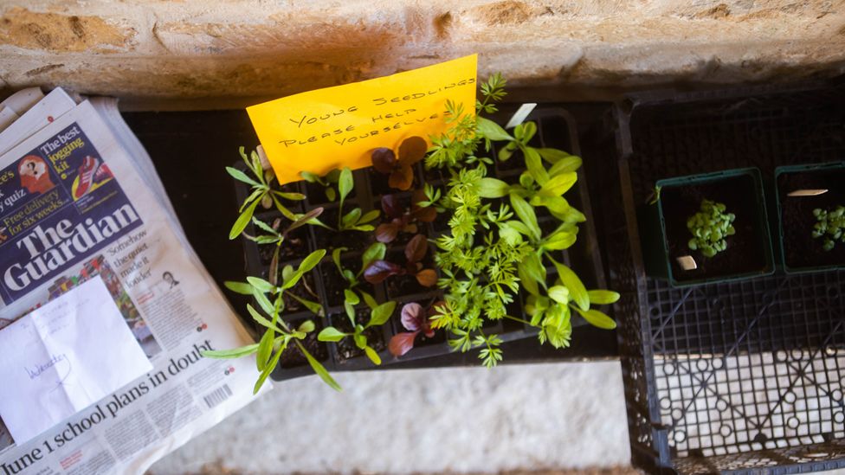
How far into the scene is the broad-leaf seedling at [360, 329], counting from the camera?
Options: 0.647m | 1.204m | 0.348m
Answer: 0.647m
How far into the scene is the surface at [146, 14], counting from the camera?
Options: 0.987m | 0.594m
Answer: 0.594m
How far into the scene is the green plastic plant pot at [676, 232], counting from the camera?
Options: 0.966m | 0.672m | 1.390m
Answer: 0.672m
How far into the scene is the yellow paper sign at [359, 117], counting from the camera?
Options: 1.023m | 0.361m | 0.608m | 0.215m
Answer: 0.608m
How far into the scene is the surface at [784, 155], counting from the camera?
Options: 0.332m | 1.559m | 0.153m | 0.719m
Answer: 0.719m
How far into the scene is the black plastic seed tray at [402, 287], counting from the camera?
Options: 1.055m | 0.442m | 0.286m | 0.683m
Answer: 0.683m
